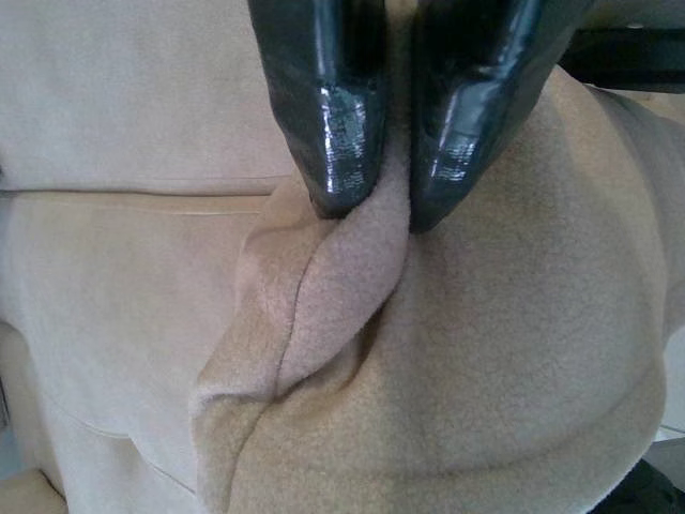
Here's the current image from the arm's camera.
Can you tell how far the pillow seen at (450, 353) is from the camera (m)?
About 0.091 meters.
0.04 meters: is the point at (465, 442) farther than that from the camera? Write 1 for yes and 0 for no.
1
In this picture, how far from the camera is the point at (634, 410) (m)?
About 0.102 meters.
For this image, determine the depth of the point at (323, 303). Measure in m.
About 0.080 meters.
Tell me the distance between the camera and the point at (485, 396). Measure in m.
About 0.090 meters.
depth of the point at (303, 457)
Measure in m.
About 0.087 meters.
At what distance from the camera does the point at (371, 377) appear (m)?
About 0.088 meters.
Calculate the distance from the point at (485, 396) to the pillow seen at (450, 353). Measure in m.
About 0.011 meters.
